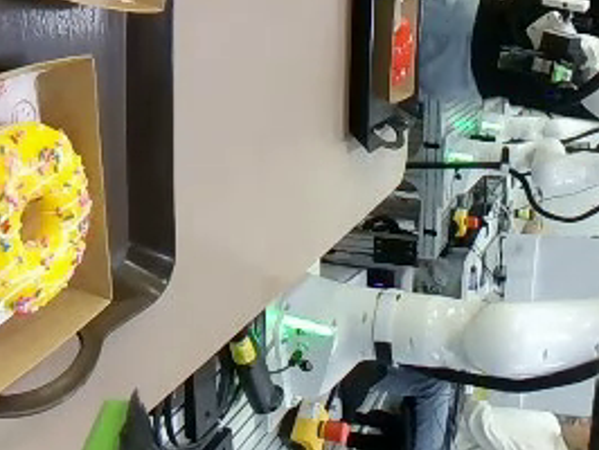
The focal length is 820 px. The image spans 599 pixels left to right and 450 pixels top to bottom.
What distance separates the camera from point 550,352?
1.11 m

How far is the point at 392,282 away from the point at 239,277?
83.36 inches

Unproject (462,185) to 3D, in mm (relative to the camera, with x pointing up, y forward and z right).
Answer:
(130, 2720, 552)

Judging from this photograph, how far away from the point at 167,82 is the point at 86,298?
5.99 inches

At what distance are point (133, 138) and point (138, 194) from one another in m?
0.04

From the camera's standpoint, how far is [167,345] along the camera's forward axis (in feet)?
2.01

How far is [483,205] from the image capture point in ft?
9.42

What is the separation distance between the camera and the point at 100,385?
0.52 meters

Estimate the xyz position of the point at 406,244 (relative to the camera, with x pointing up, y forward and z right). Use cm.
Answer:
(-6.6, 268.7, 35.3)

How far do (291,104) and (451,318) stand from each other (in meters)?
0.53

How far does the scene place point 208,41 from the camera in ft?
2.03

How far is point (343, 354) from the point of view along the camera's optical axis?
123.2 cm

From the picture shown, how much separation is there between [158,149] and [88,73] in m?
0.11

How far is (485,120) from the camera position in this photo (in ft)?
9.62

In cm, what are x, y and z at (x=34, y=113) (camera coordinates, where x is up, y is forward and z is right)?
(5.7, 41.6, -14.1)

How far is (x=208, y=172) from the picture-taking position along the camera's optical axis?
64.5 cm

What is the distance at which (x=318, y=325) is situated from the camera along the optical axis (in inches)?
47.68

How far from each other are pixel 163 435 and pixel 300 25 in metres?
0.48
